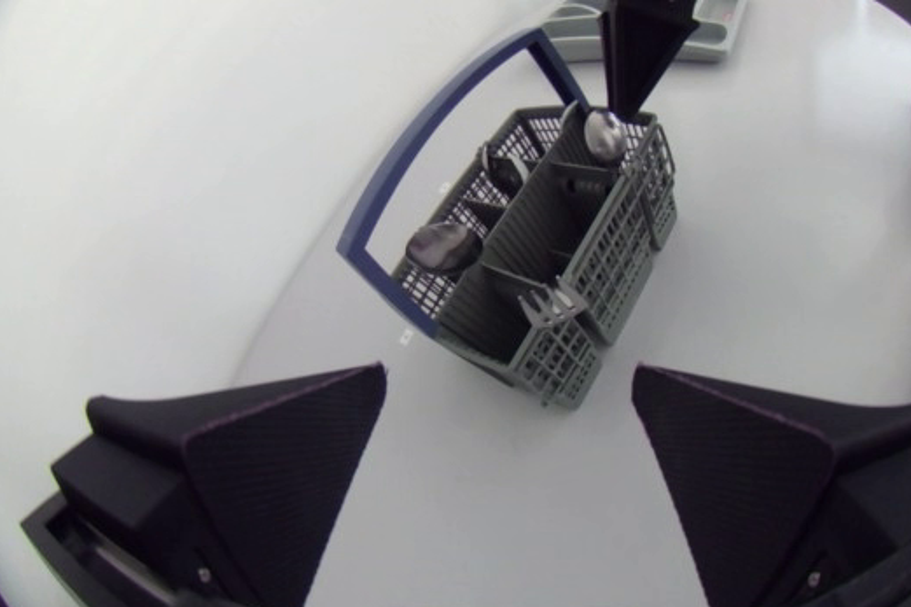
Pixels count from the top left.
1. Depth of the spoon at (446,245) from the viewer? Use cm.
23.3 centimeters.
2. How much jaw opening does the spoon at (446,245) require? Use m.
0.032 meters.
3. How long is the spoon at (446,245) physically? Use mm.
47 millimeters.
